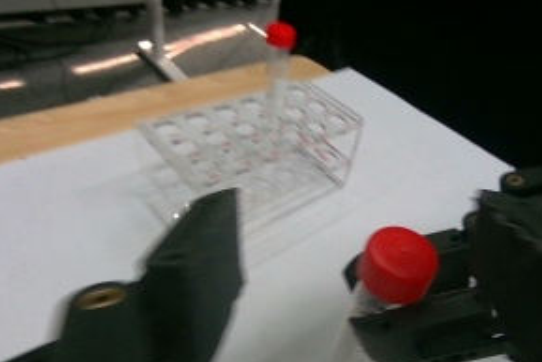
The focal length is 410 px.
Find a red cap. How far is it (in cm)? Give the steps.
Pixel: (396, 265)
Edges: (380, 299), (414, 232)
Apparent size = √((414 − 380)² + (299 − 232)²) = 75 px
True size ≈ 2.2 cm
Distance = focal length × true size / apparent size = 410 × 2.2 / 75 = 12.0 cm
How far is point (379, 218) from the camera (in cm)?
35.6
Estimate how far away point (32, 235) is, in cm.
28.2
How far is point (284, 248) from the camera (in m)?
0.31
